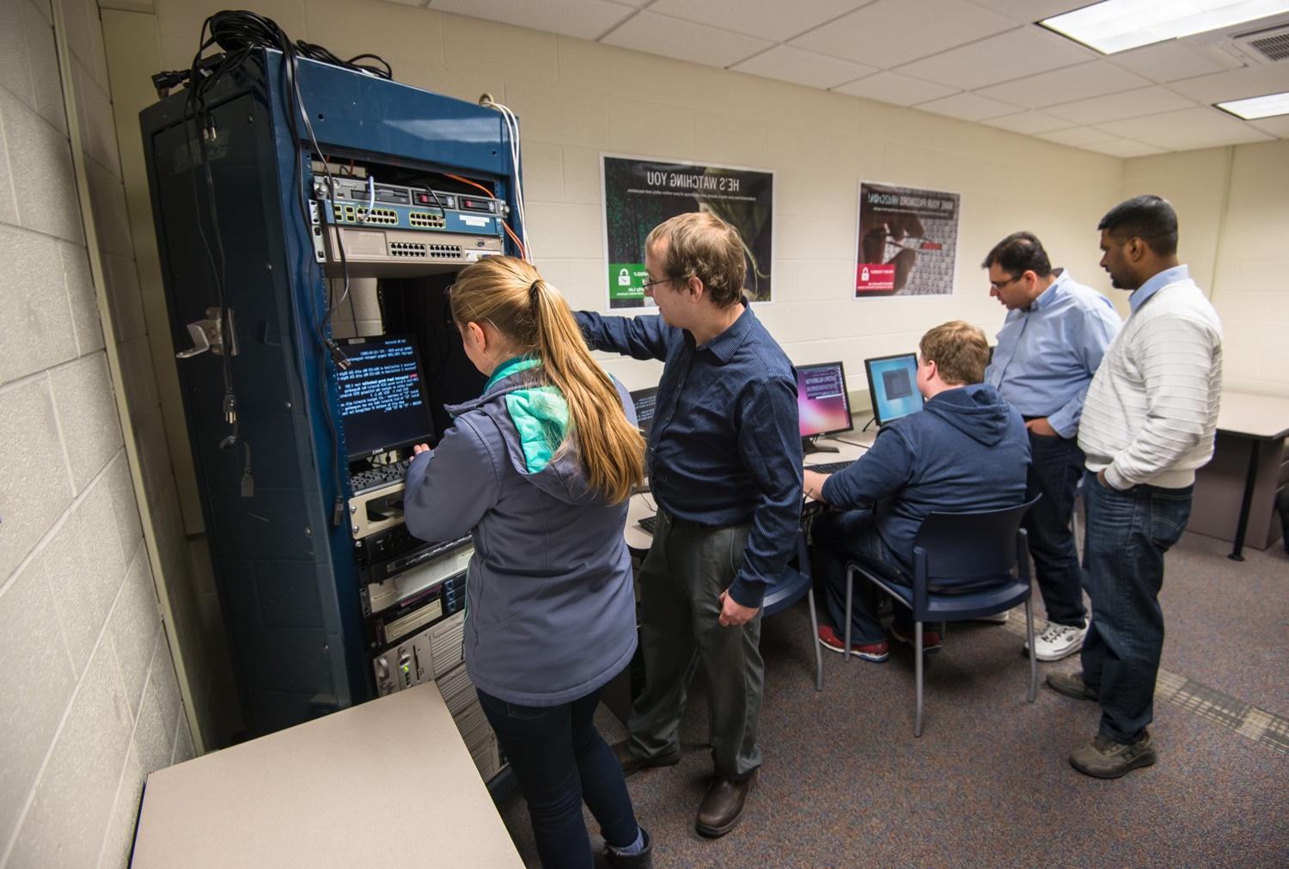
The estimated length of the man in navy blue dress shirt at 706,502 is 1.73 m.
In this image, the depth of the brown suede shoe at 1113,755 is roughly 2.51 m.
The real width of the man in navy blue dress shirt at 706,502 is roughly 0.40 m.
